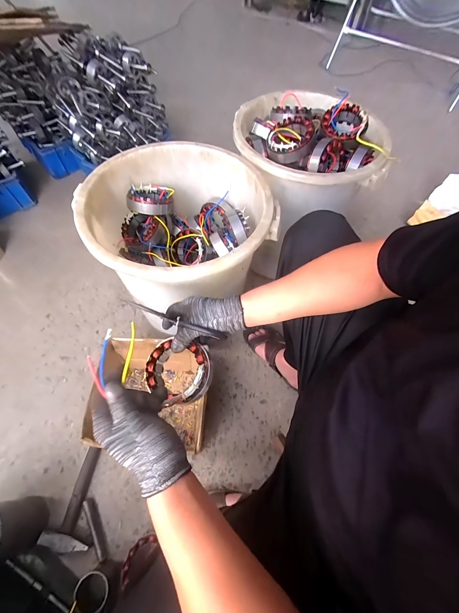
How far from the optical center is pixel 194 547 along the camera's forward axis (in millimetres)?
254

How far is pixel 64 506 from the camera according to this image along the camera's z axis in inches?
26.27

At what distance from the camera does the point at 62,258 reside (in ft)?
3.622

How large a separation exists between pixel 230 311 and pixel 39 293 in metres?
0.971

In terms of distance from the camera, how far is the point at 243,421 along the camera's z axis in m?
0.796

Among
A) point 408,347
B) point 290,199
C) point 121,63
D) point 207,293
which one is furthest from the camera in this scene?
point 121,63

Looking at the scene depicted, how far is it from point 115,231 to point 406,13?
8.383ft

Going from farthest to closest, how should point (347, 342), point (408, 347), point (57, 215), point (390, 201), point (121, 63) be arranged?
point (390, 201), point (57, 215), point (121, 63), point (347, 342), point (408, 347)

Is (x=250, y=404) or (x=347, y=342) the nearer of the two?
(x=347, y=342)

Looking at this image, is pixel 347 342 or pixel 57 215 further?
pixel 57 215

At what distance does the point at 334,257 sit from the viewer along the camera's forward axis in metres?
0.426

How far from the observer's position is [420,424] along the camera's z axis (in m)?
0.237

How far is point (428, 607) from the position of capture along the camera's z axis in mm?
171

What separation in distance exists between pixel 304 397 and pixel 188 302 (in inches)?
11.28

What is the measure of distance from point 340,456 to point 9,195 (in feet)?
4.990

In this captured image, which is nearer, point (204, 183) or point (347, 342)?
point (347, 342)

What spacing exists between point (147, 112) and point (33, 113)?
0.507 meters

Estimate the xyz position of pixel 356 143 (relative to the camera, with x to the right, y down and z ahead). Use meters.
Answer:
(0.311, -0.396, 0.663)

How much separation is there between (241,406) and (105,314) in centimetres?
58.5

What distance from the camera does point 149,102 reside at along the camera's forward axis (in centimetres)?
117.4

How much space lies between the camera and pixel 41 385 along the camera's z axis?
0.832 meters

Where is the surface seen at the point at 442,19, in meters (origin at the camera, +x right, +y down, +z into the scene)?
(1.300, -1.735, 1.691)

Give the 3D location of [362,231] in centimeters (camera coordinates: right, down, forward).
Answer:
(63.4, -35.3, 127.4)
